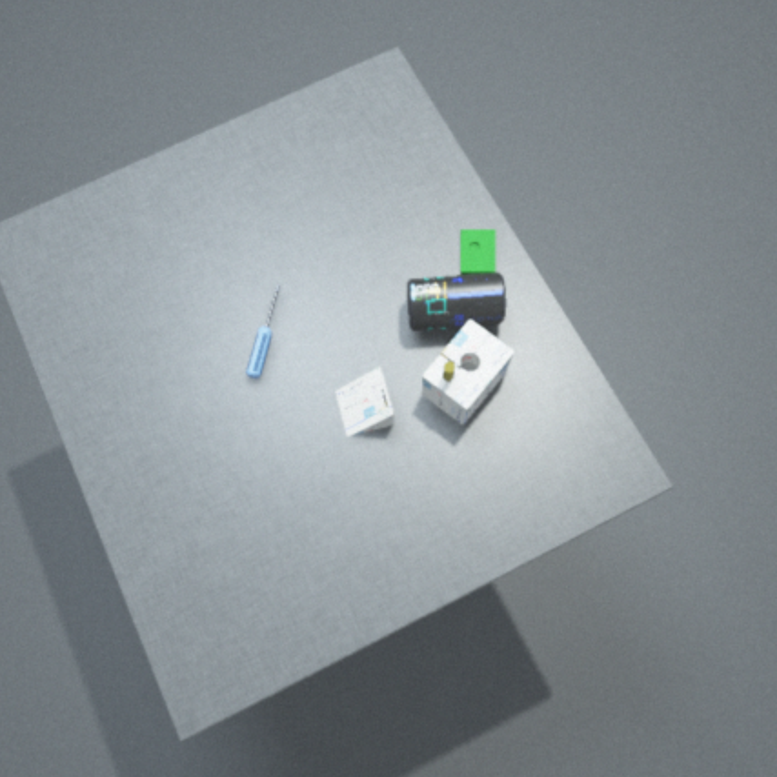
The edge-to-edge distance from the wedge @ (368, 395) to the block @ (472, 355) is 4 centimetres.
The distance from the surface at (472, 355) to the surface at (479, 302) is 7 centimetres.
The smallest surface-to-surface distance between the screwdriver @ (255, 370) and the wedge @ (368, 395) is 10 centimetres.
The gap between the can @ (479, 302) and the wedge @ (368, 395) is 7 centimetres.
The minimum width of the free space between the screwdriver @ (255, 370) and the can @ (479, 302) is 17 centimetres.
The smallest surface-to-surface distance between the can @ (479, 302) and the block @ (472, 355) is 1 centimetre.
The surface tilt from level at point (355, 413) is 36 deg.
